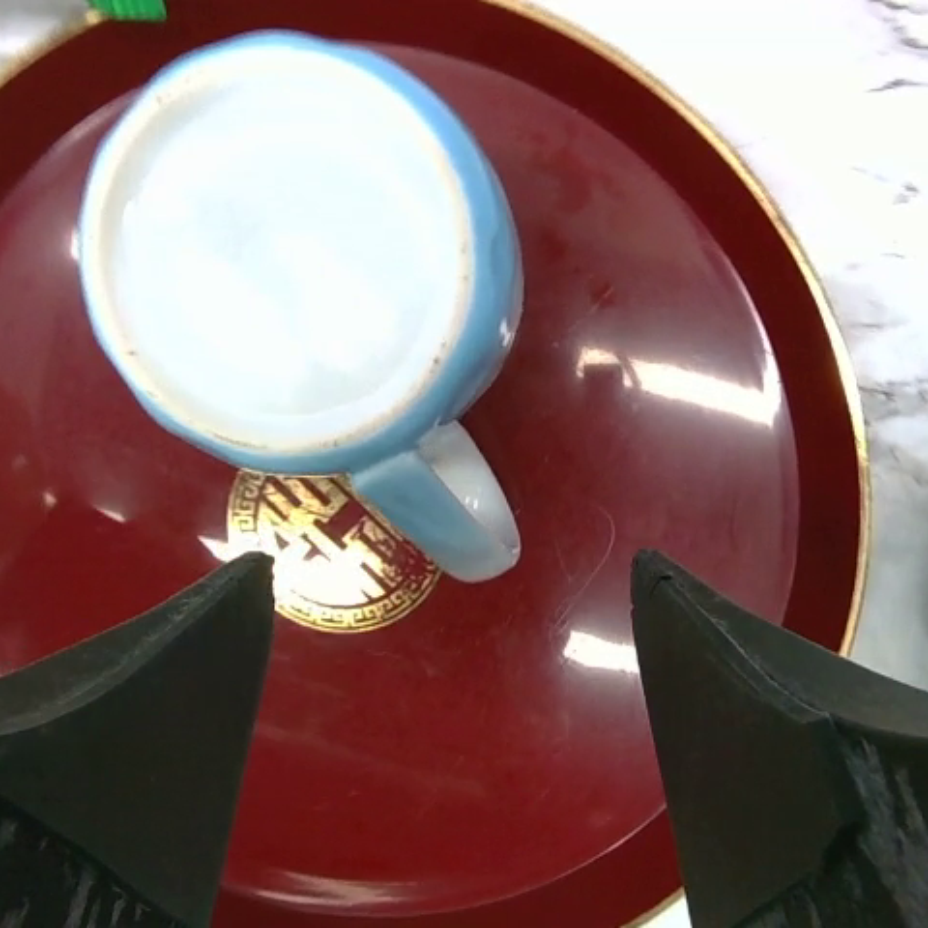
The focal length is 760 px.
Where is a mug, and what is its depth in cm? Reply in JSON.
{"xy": [296, 240], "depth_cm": 13.4}
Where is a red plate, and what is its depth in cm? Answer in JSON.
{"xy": [451, 768], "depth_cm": 24.9}
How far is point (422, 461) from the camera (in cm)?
15.2
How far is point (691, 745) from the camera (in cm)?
10.7
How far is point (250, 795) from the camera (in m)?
0.256
